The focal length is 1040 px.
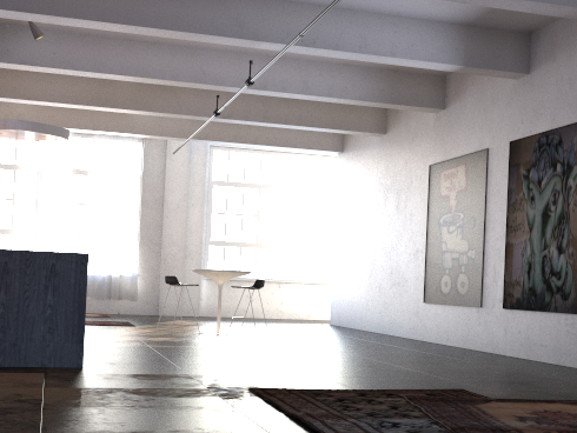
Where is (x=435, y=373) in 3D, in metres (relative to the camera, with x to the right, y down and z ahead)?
(1.35, 1.46, 9.55)

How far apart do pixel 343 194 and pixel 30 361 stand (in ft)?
40.7

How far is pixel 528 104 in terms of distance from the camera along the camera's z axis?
41.2 feet

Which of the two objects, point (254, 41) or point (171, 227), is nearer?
point (254, 41)

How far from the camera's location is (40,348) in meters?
8.96

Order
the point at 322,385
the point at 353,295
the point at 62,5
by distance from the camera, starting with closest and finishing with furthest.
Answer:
the point at 322,385 → the point at 62,5 → the point at 353,295

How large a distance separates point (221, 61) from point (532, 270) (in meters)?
5.38

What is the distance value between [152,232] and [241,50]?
8.90 m

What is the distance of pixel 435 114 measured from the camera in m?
15.8

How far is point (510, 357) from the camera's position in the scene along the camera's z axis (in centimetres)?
1242

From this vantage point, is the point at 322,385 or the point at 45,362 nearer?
the point at 322,385

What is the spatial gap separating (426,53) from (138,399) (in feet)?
22.4

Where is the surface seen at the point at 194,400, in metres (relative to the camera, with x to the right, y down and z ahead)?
(-0.59, 1.18, 6.78)

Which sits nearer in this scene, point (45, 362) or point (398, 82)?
point (45, 362)

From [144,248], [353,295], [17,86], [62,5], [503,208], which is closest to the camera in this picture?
[62,5]

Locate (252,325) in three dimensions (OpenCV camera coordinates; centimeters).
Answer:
(-65, 200, 1935)

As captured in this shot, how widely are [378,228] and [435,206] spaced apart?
2871mm

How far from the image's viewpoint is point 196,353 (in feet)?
36.8

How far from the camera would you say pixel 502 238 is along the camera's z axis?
13.0 metres

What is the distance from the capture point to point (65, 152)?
22.6m

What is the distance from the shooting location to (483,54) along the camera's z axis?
1245 cm

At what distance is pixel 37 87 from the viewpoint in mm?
17064

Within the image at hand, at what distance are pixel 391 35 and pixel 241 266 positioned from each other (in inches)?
472
